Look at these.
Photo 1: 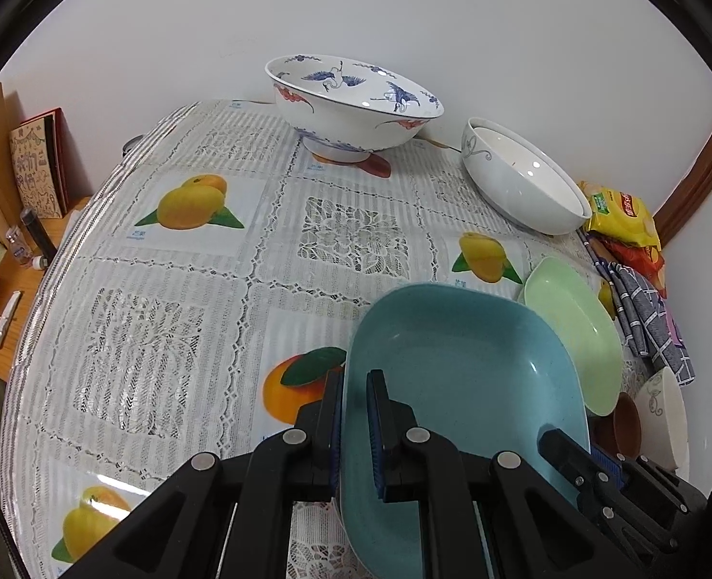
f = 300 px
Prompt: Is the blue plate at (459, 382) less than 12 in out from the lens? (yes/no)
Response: Yes

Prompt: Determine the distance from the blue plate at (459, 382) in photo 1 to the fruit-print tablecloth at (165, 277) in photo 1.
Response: ~7.4 in

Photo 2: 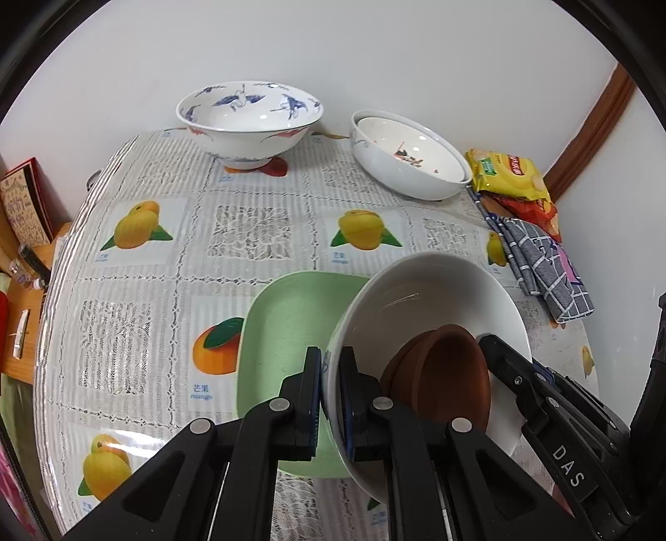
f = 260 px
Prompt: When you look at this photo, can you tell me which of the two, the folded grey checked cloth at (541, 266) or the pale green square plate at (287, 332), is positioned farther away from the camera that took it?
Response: The folded grey checked cloth

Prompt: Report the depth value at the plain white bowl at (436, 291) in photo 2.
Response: ~5.3 in

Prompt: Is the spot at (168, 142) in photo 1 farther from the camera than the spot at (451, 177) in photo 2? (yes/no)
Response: No

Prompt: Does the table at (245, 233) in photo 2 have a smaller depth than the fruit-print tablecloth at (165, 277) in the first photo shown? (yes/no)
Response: No

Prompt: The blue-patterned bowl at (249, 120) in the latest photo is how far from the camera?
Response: ~12.0 in

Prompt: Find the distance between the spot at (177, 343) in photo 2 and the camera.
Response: ~6.9 in

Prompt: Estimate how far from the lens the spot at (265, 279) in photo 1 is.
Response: ~7.1 in

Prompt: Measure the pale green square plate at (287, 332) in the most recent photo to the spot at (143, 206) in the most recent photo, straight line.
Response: ~8.7 in

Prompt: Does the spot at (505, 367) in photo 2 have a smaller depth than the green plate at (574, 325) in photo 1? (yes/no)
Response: Yes

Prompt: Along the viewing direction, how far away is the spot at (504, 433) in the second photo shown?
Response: ~4.0 in

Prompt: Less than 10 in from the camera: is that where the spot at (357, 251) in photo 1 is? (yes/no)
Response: Yes

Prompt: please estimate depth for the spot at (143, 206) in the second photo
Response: ~8.7 in

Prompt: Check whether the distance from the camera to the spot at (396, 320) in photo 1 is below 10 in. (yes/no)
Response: Yes

